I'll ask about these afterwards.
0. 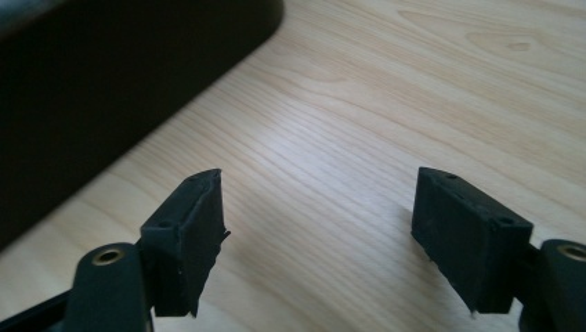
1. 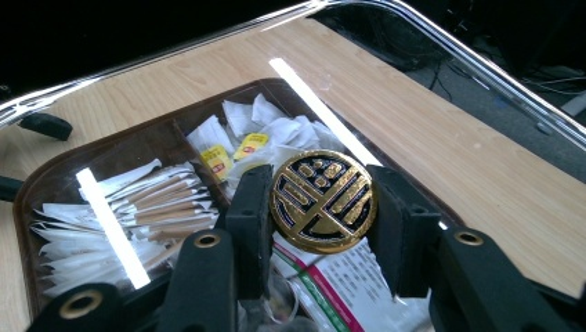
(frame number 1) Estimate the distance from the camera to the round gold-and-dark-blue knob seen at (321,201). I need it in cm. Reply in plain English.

Depth: 7.7 cm.

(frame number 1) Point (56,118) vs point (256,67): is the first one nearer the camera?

Yes

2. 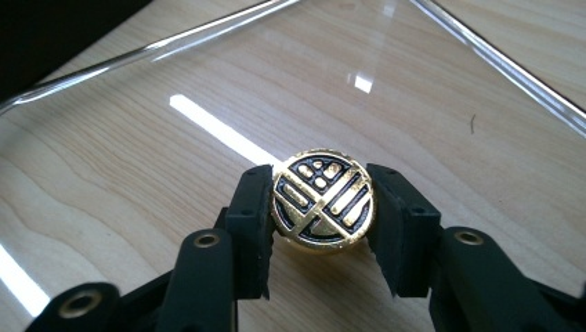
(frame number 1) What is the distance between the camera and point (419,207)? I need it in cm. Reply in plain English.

Point (419,207) sits about 6.9 cm away.

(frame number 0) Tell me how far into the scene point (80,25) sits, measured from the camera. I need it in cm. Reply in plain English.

9.8 cm or so.

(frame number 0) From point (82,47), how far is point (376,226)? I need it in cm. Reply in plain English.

Roughly 11.9 cm in a straight line.

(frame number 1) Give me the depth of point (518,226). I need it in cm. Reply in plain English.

The camera is 28.5 cm from point (518,226).

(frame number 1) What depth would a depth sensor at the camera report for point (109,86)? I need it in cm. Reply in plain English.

39.6 cm, roughly.

